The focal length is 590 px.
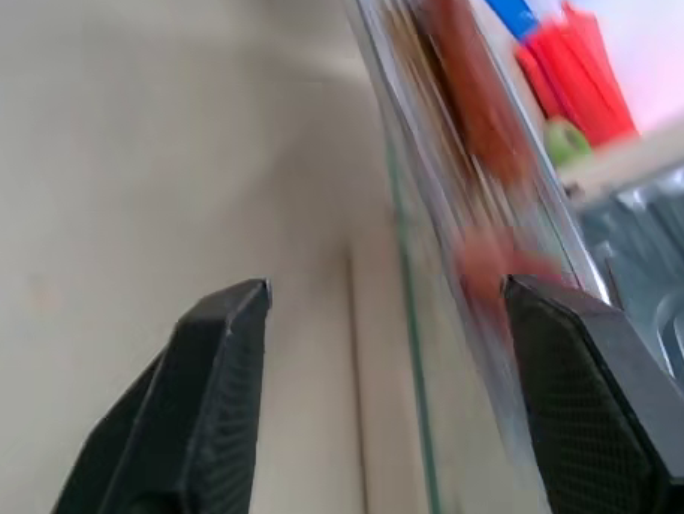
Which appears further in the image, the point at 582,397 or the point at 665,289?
the point at 665,289

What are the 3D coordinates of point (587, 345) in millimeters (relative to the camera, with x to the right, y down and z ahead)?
(29, 11, 70)

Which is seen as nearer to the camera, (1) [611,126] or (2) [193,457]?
(2) [193,457]

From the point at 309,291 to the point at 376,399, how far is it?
4.4cm

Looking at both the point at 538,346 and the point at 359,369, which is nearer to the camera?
the point at 538,346

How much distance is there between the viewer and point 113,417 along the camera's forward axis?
6.8 cm

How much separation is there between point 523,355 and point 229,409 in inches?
1.78

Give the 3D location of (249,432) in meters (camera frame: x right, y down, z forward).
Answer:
(-0.012, 0.024, 0.081)

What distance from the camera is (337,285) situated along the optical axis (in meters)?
0.216

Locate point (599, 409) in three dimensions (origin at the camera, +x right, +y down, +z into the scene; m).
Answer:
(0.028, 0.017, 0.064)

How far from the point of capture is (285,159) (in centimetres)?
22.6

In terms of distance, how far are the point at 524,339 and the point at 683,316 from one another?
413 mm

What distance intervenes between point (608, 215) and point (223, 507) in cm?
31.4

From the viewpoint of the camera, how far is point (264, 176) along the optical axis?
8.41 inches

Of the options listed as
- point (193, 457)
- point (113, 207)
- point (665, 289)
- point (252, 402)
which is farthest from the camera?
point (665, 289)

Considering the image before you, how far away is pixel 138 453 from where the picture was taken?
6.1 cm

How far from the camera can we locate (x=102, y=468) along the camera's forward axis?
62 mm

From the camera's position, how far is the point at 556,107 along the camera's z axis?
0.573 m

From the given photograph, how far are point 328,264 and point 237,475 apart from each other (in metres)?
0.146

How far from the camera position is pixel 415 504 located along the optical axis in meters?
0.194

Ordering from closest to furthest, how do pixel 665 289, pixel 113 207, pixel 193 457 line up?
pixel 193 457
pixel 113 207
pixel 665 289

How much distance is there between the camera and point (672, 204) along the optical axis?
328 mm

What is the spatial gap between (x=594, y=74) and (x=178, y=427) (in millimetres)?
595
